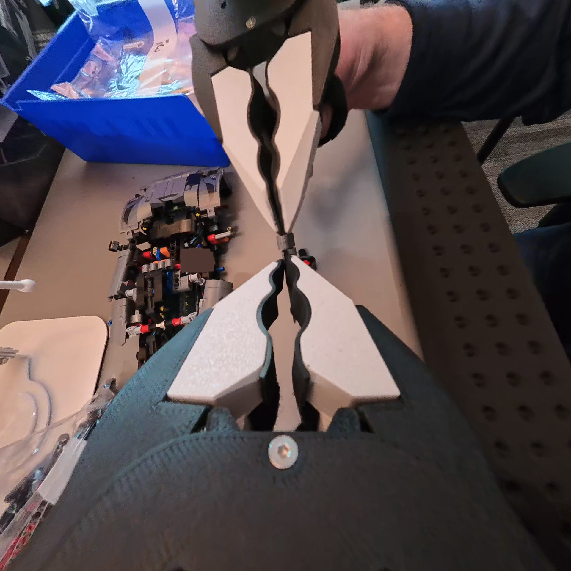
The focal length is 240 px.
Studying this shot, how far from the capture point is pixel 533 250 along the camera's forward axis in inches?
13.55

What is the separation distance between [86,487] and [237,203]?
301mm

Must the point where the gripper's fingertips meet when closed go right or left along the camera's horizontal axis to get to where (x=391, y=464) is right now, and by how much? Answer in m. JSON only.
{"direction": "right", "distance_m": 0.021}

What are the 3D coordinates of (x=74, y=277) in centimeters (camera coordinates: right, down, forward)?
(-27.7, -1.0, 31.5)

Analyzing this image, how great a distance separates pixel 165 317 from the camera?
21.7 cm

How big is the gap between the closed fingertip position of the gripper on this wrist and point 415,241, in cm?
14.6

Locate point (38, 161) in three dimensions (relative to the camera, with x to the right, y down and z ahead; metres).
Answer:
(-0.395, -0.199, 0.383)

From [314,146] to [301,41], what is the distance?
0.170 feet

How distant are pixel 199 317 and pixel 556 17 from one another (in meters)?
0.366

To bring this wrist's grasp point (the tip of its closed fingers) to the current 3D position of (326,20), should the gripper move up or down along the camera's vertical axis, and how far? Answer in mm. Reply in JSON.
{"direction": "up", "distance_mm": 119}

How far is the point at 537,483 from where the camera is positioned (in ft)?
0.503

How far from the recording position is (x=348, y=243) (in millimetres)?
261

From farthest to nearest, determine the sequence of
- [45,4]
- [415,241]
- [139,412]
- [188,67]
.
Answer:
[45,4] > [188,67] > [415,241] > [139,412]

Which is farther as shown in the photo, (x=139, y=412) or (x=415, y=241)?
(x=415, y=241)

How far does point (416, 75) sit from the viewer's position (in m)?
0.217

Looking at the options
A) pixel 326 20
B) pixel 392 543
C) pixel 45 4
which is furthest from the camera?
pixel 45 4

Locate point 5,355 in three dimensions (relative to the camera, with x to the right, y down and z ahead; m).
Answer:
(-0.302, 0.075, 0.258)

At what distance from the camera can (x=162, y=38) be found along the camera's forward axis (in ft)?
1.155

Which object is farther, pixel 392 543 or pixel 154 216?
pixel 154 216

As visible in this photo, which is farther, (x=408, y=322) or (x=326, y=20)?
(x=408, y=322)

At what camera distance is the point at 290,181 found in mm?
132

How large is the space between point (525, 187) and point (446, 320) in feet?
0.984

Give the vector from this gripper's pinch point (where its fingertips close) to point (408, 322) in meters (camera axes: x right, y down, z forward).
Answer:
(0.114, 0.050, 0.070)

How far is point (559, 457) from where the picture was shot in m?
0.156

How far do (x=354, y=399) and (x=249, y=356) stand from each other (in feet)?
0.107

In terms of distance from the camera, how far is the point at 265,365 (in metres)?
0.072

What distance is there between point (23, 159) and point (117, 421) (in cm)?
52.1
